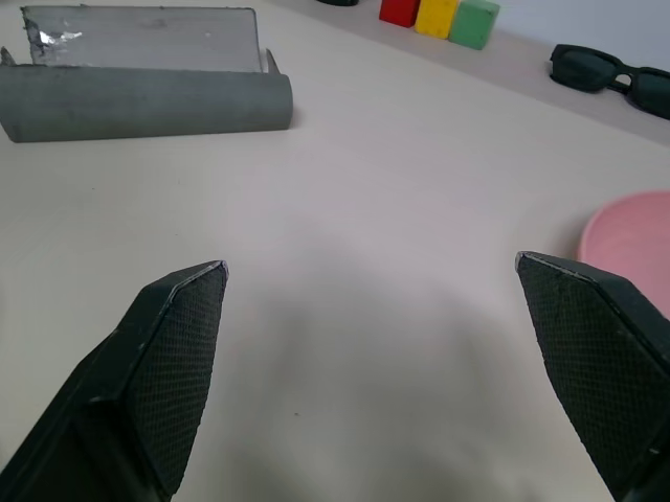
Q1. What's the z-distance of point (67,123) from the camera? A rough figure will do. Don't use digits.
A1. nine inches

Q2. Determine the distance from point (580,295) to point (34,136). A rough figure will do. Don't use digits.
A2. ten inches

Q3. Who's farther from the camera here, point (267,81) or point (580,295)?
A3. point (267,81)

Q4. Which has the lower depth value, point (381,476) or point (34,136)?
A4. point (381,476)

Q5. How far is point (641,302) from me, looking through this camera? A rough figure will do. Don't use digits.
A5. three inches

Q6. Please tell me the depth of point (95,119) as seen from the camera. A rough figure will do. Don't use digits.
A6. nine inches

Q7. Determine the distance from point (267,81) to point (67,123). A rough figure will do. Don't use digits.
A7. five inches

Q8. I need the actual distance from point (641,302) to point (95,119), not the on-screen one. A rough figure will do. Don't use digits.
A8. ten inches

